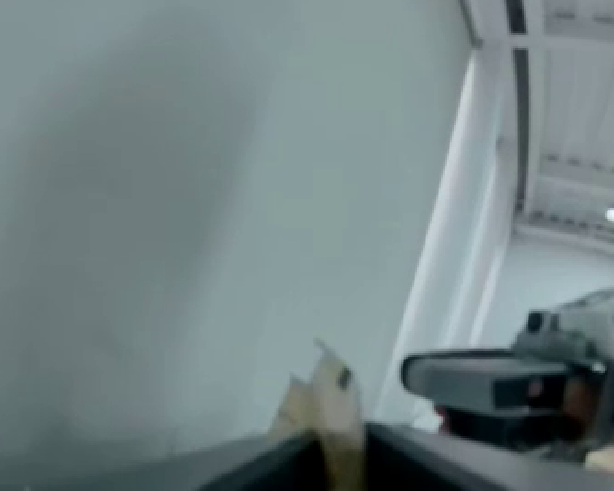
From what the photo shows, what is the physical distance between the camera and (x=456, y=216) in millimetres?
1107

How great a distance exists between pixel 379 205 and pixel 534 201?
11.563 feet

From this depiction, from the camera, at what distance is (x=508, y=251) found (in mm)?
3275

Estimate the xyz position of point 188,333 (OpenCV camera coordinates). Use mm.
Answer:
(-178, 126, 388)

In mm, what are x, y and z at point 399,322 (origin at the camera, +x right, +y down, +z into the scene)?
(387, 321, 1085)

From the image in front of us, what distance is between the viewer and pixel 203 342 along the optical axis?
0.408 meters

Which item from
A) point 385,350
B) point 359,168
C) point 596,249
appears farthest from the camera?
point 596,249

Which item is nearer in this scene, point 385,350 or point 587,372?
point 587,372

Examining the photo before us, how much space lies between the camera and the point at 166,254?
35.3 centimetres

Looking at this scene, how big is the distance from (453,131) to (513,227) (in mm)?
2888

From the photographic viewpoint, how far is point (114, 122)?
0.281 m

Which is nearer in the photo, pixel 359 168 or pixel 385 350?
pixel 359 168

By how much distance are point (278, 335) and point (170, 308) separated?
238 mm

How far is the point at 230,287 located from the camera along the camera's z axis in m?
0.438

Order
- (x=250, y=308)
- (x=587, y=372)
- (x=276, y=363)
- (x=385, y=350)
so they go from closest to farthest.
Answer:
1. (x=587, y=372)
2. (x=250, y=308)
3. (x=276, y=363)
4. (x=385, y=350)

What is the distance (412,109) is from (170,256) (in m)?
0.825

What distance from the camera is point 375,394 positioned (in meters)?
1.038

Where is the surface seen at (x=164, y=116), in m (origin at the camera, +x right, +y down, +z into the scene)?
(-0.177, -0.161, 0.322)

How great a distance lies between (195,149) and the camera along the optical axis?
0.362 meters

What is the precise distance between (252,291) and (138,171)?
0.838 feet

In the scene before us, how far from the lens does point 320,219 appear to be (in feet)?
1.905

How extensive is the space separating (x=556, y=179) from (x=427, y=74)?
92.75 inches

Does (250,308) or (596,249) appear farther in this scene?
(596,249)
